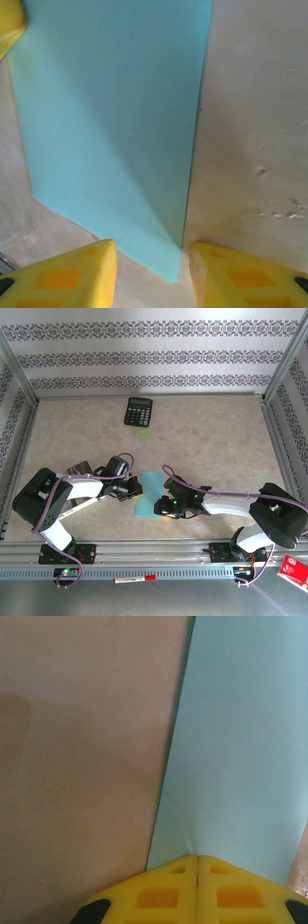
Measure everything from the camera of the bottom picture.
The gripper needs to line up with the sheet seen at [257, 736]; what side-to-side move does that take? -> Around 2.0 cm to the right.
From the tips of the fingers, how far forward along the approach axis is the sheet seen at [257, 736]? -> Still 2.1 cm.
